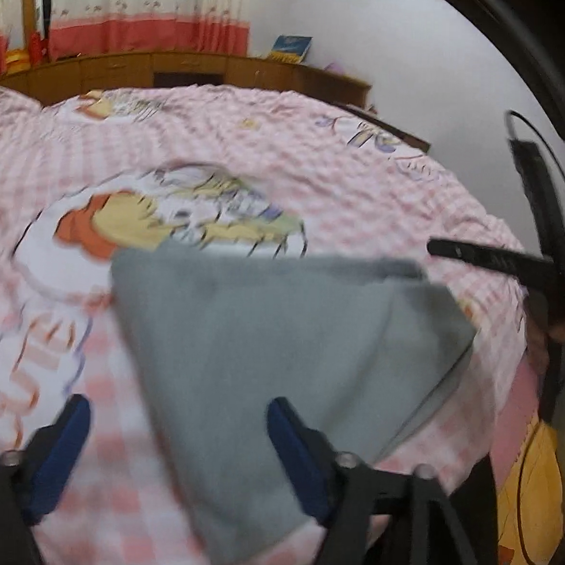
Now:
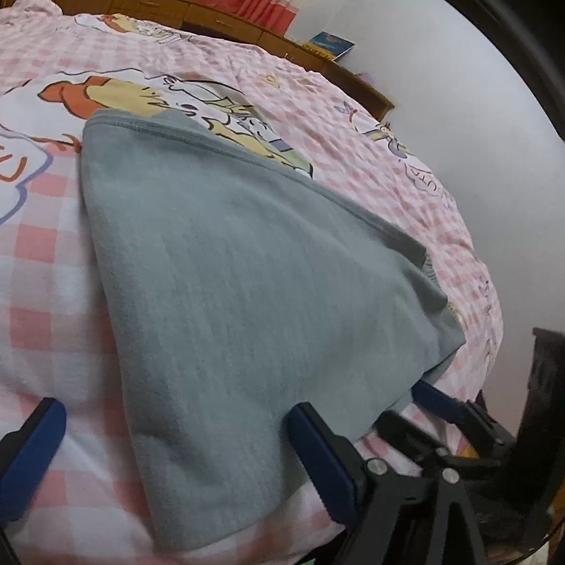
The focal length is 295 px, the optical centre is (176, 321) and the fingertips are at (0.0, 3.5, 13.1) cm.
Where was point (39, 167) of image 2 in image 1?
[84, 331]
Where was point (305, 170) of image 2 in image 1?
[297, 233]
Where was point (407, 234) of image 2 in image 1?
[400, 256]
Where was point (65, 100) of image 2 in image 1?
[81, 239]
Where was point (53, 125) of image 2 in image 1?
[81, 274]
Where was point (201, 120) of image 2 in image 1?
[195, 230]
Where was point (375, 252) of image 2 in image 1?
[369, 292]
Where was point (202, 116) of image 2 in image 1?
[195, 224]
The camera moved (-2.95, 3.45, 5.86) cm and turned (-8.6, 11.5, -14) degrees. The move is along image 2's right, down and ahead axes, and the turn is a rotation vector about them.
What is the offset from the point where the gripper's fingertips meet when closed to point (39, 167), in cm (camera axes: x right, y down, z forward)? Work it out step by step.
Same point in image 1: (84, 331)
Lens distortion: too large to triangulate
Estimated depth ~ 11.8 cm
Right of the camera ~ -6.7 cm
Down from the camera ~ -7.5 cm
Offset = (right, down, depth) - fingertips = (-6.7, -7.5, 11.8) - (0.0, 3.5, 13.1) = (-6.7, -11.0, -1.3) cm
Between the fingers? no
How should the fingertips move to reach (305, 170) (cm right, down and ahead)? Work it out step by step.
Same point in image 1: (297, 233)
Lens distortion: too large to triangulate
Estimated depth ~ 24.8 cm
Right of the camera ~ 13.1 cm
Down from the camera ~ -15.2 cm
Offset = (right, down, depth) - fingertips = (13.1, -15.2, 24.8) - (0.0, 3.5, 13.1) = (13.1, -18.7, 11.7) cm
Between the fingers? no
